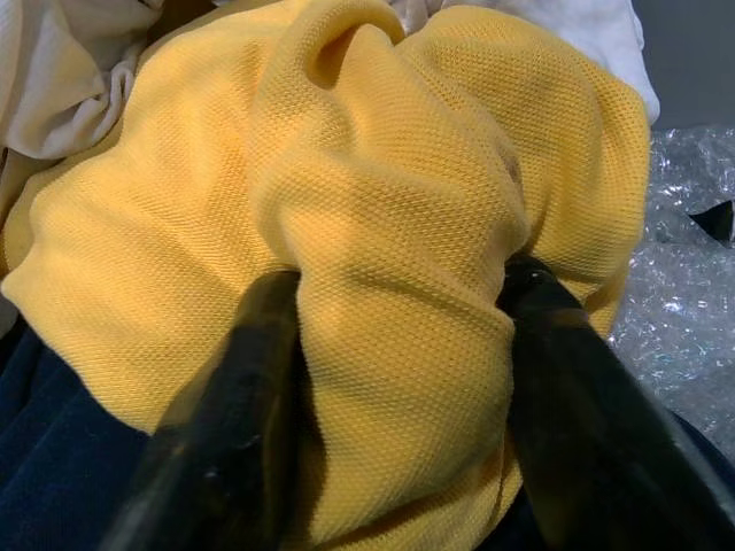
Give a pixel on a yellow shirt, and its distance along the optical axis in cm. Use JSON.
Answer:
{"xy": [379, 195], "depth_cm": 6.9}

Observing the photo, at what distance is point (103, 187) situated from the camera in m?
0.113

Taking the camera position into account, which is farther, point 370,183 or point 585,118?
point 585,118

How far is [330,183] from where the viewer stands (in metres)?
0.071

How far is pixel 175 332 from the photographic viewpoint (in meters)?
0.093

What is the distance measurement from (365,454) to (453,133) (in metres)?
0.052

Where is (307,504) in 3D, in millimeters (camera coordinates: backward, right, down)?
(-71, -10, 35)

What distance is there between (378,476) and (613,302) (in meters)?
0.072

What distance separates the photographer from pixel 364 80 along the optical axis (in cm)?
9.0

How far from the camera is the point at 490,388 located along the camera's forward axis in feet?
0.227

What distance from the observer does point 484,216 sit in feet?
0.240

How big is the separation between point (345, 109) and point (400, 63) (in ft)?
0.048

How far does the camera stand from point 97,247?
10.5 cm

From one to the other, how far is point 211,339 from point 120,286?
0.025m

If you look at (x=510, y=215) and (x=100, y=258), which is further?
(x=100, y=258)

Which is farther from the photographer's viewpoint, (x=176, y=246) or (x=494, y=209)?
(x=176, y=246)

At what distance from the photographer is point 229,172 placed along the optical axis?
0.100 meters

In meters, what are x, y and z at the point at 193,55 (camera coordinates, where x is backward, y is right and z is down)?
(-0.119, -0.046, -0.056)
